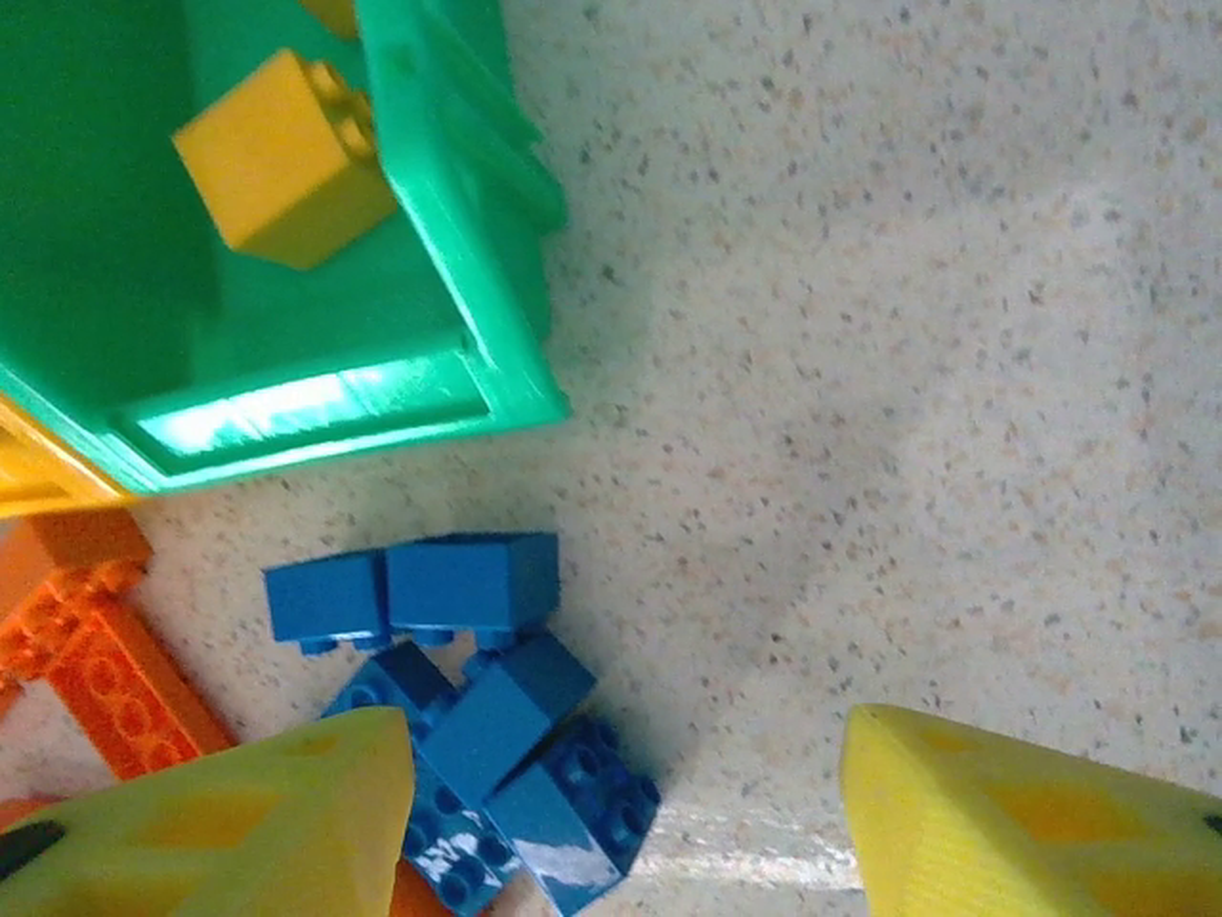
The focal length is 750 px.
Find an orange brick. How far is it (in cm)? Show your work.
Pixel: (111, 677)
Endpoints: (85, 728), (171, 662)
Size in the image = √((171 - 85)² + (728 - 662)²) = 108 px
Real size ≈ 3.4 cm
Distance = focal length × real size / size in the image = 750 × 3.4 / 108 = 23.6 cm
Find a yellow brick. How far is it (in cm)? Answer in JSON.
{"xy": [281, 157], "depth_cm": 17.6}
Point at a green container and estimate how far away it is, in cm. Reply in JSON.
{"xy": [193, 363], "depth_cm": 20.5}
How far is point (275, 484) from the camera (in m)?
0.221
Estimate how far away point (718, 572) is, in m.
0.185
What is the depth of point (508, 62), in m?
0.198
